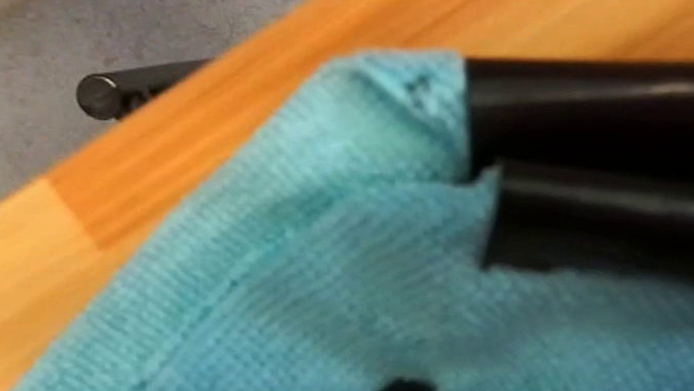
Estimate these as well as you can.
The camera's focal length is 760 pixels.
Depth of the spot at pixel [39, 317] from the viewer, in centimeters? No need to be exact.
17 centimeters.
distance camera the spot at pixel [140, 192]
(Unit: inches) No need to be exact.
6 inches.
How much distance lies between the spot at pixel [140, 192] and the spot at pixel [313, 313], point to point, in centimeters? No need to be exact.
4 centimeters.
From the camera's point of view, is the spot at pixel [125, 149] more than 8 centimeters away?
Yes.
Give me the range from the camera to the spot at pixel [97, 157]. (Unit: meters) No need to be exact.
0.16 meters.
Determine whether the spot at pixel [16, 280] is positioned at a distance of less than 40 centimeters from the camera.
Yes.
